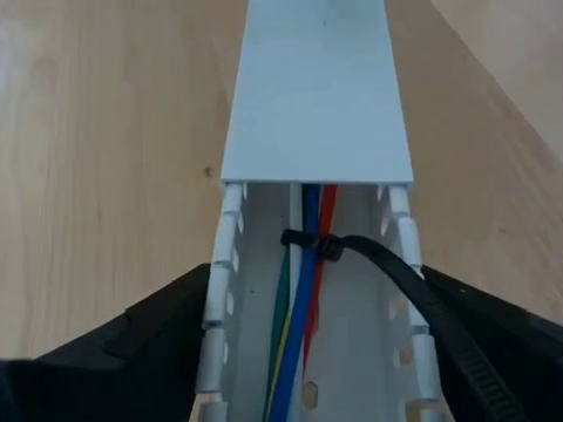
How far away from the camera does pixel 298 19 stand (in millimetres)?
137

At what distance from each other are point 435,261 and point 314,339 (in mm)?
52

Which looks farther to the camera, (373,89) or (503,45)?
(503,45)

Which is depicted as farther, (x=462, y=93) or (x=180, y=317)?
(x=462, y=93)

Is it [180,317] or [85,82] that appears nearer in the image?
[180,317]

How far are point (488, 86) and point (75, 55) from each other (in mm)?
220

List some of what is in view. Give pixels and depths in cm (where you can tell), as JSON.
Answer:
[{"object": "thin black ribbed zip tie", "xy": [318, 245]}, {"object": "flat white duct cover", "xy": [318, 95], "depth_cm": 11.8}]

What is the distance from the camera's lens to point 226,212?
10.1 centimetres

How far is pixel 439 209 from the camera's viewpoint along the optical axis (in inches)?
5.82

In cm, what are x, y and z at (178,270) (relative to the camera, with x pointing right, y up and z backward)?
(-3.8, -2.2, -14.1)

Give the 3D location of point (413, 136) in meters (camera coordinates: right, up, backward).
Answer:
(0.059, 0.033, -0.168)

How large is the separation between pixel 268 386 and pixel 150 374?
59 millimetres

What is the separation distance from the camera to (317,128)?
4.40 inches

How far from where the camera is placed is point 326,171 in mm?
104

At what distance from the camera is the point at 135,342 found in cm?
6.2

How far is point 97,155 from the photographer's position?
17.3 cm

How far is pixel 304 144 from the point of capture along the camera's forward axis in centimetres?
10.9

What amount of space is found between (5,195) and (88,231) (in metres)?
0.047
